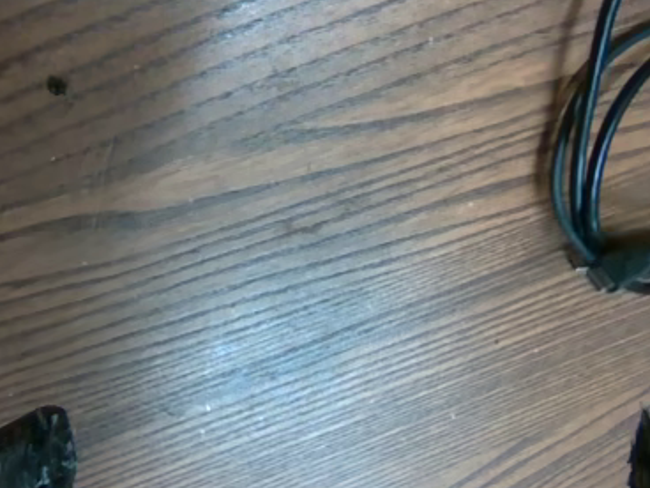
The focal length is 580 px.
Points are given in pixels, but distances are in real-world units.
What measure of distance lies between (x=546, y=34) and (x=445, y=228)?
69 mm

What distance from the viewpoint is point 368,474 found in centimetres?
23.3

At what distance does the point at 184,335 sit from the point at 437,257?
0.088 meters

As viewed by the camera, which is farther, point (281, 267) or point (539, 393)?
point (539, 393)

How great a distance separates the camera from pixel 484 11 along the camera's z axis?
16.7cm

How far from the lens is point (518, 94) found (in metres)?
0.180

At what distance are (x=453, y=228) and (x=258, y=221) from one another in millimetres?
67

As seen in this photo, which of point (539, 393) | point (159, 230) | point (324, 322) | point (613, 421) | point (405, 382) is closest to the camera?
point (159, 230)

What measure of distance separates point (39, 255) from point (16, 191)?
1.9 cm

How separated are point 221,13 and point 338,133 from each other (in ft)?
0.151

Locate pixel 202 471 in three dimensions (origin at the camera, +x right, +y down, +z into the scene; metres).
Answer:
(-0.044, 0.082, 0.210)

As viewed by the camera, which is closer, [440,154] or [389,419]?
[440,154]

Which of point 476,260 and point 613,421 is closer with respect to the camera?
point 476,260

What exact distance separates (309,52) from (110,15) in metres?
0.051

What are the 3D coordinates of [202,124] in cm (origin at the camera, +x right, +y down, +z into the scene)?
(-3.4, -3.3, 16.1)

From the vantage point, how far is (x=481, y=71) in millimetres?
174

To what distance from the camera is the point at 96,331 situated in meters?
0.178

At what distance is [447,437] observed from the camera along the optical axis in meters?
0.236

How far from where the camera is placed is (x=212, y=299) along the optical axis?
0.602ft

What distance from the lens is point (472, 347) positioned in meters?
0.219

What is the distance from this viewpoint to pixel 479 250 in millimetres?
201

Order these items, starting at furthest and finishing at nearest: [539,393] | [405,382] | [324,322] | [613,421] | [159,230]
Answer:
[613,421]
[539,393]
[405,382]
[324,322]
[159,230]

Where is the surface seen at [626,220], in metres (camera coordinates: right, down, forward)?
(0.116, -0.009, 0.213)
